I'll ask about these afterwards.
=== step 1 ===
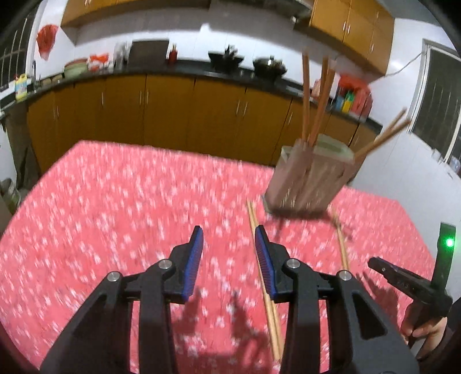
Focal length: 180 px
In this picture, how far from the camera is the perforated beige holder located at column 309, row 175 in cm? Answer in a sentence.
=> Seen from the camera, the perforated beige holder located at column 309, row 175 lies at a depth of 25.0 centimeters.
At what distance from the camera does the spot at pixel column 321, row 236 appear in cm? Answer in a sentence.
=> Relative to the camera, the spot at pixel column 321, row 236 sits at a depth of 28.8 centimeters.
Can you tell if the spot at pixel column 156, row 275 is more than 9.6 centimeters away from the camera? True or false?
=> false
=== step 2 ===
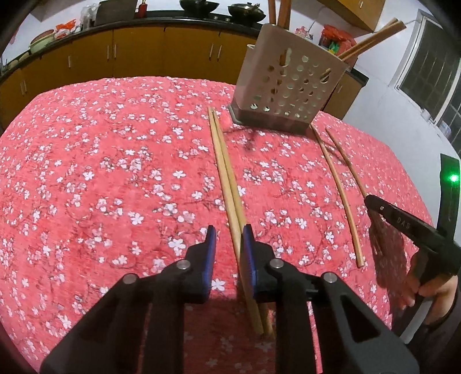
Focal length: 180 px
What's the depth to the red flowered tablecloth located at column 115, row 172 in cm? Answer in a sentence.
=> From the look of it, the red flowered tablecloth located at column 115, row 172 is 13.8 centimeters from the camera.
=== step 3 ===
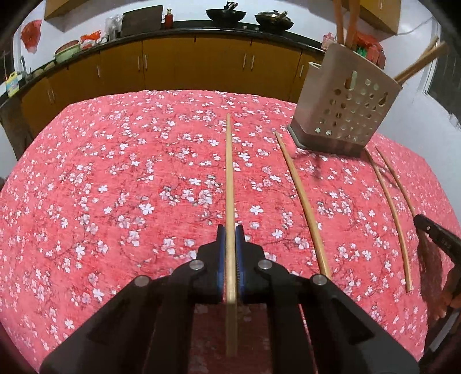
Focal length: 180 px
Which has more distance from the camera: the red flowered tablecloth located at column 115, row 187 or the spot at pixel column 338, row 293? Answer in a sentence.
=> Between the spot at pixel column 338, row 293 and the red flowered tablecloth located at column 115, row 187, the object deeper in the scene is the red flowered tablecloth located at column 115, row 187.
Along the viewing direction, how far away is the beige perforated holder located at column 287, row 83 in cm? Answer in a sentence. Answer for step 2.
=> The range from the camera to the beige perforated holder located at column 287, row 83 is 18.6 centimeters.
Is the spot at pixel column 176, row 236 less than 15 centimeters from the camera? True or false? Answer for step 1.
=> false
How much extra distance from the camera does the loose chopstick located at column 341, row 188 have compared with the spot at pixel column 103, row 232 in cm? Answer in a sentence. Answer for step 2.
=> The depth of the loose chopstick located at column 341, row 188 exceeds that of the spot at pixel column 103, row 232 by 9.7 centimeters.
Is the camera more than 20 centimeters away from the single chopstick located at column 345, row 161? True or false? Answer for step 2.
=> true
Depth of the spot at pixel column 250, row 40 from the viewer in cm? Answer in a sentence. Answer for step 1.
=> The z-distance from the camera to the spot at pixel column 250, row 40 is 128.6 centimeters.
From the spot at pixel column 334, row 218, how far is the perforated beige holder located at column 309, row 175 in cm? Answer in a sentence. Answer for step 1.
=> Measured in 3D, the distance from the spot at pixel column 334, row 218 to the perforated beige holder located at column 309, row 175 is 16.5 centimeters.
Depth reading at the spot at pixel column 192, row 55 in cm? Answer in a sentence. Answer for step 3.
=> The camera sees the spot at pixel column 192, row 55 at a depth of 94.1 centimeters.
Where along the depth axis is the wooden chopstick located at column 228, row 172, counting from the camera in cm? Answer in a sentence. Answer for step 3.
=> From where the picture was taken, the wooden chopstick located at column 228, row 172 is about 16.3 centimeters away.
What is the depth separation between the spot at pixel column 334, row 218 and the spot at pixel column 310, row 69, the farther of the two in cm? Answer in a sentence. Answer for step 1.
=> The offset in depth of the spot at pixel column 310, row 69 relative to the spot at pixel column 334, row 218 is 113.7 centimeters.
